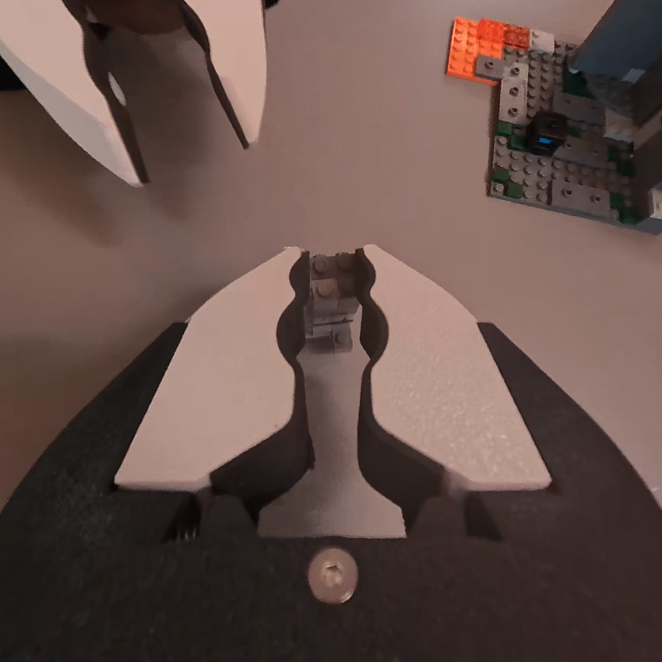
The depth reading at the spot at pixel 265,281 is 4 inches.
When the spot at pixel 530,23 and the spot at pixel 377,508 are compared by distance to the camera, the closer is the spot at pixel 377,508.
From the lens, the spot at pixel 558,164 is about 9 inches away.
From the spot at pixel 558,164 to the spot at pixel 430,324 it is 7 inches.
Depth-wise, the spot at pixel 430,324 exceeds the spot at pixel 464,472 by 1 inch.
